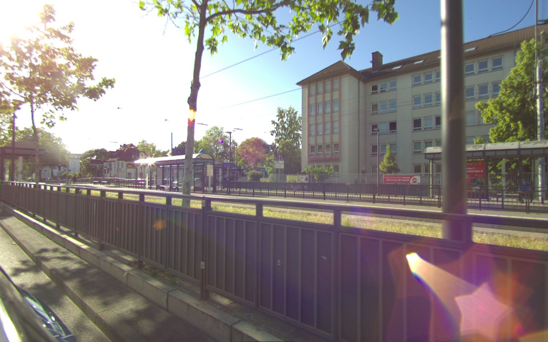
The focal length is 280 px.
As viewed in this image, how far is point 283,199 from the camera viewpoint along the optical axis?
1696 cm

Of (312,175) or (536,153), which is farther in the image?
(312,175)

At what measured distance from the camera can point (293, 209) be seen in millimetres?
13685

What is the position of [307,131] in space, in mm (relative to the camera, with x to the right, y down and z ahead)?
(6229, -6268, 47128)

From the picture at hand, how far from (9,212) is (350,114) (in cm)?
4034

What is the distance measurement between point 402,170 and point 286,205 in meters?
34.3

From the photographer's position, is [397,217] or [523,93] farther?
[523,93]

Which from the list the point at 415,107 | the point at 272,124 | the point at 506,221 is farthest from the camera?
the point at 272,124

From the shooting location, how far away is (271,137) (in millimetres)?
55600

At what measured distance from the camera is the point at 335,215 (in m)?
11.6

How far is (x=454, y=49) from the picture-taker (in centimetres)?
151

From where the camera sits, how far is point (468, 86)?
1.47 meters

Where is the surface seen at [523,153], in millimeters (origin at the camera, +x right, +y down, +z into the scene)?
(12135, -767, 13629)

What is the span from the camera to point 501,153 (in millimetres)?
14164

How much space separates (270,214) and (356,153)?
3704 cm

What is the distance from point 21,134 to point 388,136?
144 feet

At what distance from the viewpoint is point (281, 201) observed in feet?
50.0

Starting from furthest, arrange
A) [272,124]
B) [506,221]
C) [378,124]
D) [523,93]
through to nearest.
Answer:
1. [272,124]
2. [378,124]
3. [523,93]
4. [506,221]

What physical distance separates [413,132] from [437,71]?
1776 inches

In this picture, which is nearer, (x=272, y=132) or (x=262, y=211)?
(x=262, y=211)

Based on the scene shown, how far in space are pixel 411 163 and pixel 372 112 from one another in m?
10.1

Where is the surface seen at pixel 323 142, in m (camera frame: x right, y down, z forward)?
(8.47, -4.29, 45.12)

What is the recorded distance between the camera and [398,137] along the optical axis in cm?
4297
